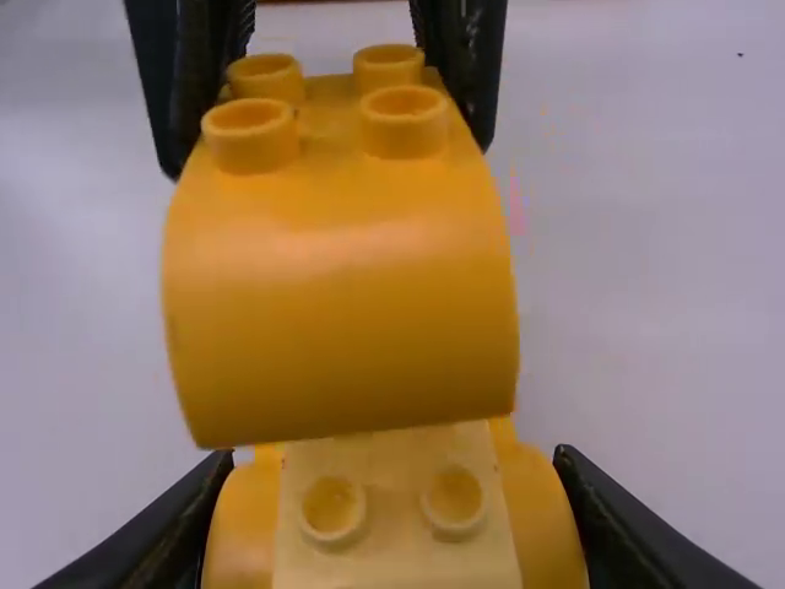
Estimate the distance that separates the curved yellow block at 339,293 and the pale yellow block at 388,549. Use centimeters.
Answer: Roughly 3.6 centimeters.
